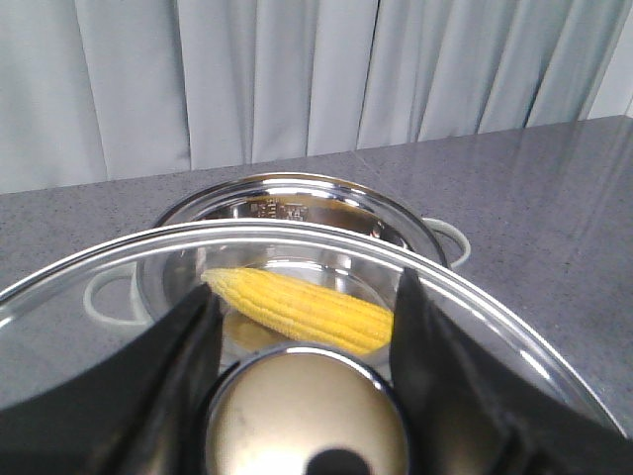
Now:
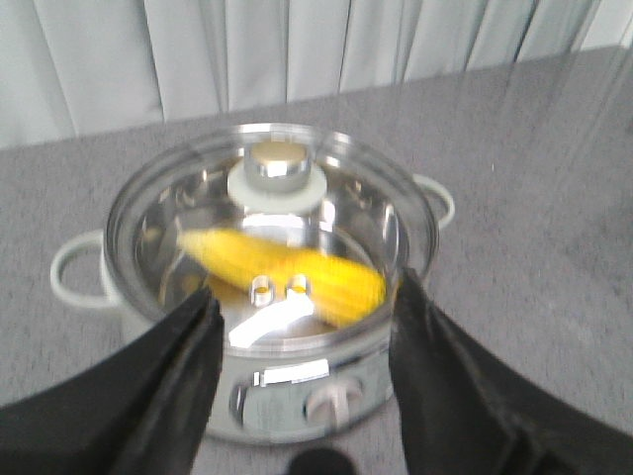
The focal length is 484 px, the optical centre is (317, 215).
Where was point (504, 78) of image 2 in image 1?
[515, 142]
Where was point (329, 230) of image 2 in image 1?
[345, 273]
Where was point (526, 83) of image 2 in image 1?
[537, 147]
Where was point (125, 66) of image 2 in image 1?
[159, 118]
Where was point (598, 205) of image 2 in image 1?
[612, 262]
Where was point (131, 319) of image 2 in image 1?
hidden
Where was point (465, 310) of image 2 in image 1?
hidden
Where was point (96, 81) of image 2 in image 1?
[131, 130]
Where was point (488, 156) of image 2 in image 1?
[501, 213]
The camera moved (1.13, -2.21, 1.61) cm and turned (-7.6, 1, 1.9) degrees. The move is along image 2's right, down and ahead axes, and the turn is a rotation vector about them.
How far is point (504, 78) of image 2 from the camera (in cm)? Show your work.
Match in image 1: (515, 142)
Lens distortion: small
Corrected for the turn = (515, 142) rotated by (7.6, -1, -1.9) degrees = (507, 69)
Disparity in y = 69 - 78 = -9 px, too small to triangulate
Depth ≈ 87.5 cm
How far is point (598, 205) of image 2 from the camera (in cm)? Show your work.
Match in image 1: (612, 262)
Lens distortion: small
Corrected for the turn = (612, 262) rotated by (7.6, -1, -1.9) degrees = (600, 188)
Disparity in y = 188 - 205 = -17 px
Pixels from centre = 188 - 215 = -27 px
Depth = (focal length × move down - pixels from centre × move ahead) / disparity = (484 × (-2.21) - (-27) × 1.61) / (-17) = (-1069.64 - (-43.47)) / (-17) = -1026.17 / (-17) = 60.4 cm
